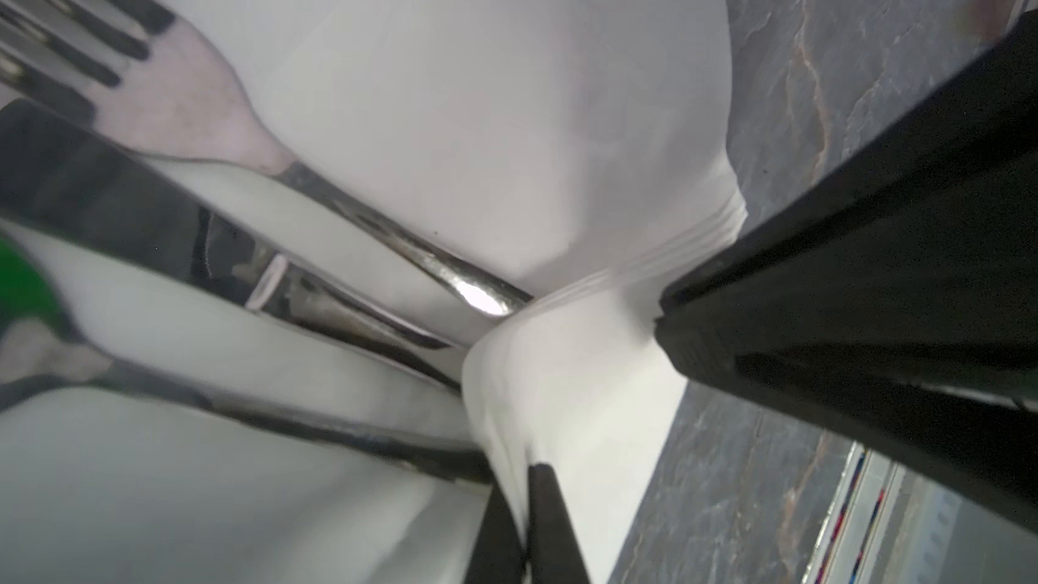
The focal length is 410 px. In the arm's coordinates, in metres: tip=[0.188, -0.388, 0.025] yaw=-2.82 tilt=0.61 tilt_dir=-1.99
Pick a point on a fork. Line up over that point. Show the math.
Fork: pixel (32, 12)
Spot straight below the gripper: (495, 474)
Offset right in the picture ~ -0.078 m
Offset up in the picture ~ 0.086 m
Picture right, in the arm's axes = (cos(yaw), sin(yaw)) = (cos(-2.82), sin(-2.82)) = (-0.949, -0.316)
Picture up, in the arm's axes = (-sin(yaw), cos(yaw)) = (0.316, -0.949)
Move = offset right * picture right + offset up * picture up = -0.078 * (-0.949, -0.316) + 0.086 * (0.316, -0.949) = (0.101, -0.057) m
New position = tip + move = (0.188, -0.388) + (0.101, -0.057) = (0.289, -0.445) m
Distance to move = sqrt(0.101**2 + (-0.057)**2) = 0.116 m
Lined up before the move (within 0.02 m)? 0.116 >= 0.02, so no
